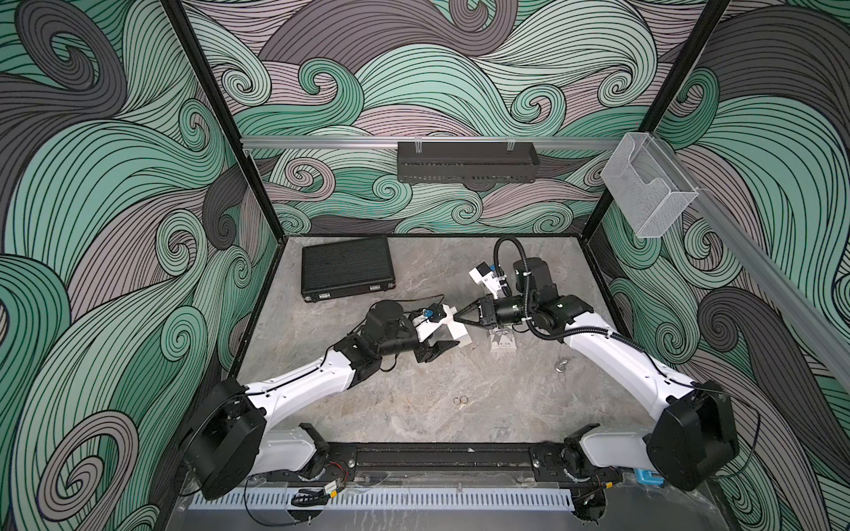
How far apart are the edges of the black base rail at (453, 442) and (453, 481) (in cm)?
7.9
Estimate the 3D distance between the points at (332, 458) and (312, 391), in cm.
35.1
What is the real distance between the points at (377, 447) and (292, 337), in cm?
40.2
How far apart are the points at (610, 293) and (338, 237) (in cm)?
100.6
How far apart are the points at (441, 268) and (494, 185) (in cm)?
34.6
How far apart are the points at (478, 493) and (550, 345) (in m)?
0.436
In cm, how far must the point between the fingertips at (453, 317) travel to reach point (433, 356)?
9.9
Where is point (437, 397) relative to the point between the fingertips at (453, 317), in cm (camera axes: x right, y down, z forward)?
-3.1, 23.0, 11.5
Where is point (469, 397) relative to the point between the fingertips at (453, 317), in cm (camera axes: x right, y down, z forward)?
5.5, 23.0, 11.5
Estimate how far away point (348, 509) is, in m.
0.696
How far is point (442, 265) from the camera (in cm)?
114.9
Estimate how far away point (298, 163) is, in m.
1.049
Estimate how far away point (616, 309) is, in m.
1.088
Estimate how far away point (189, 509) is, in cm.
70.0
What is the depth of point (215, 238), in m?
0.897
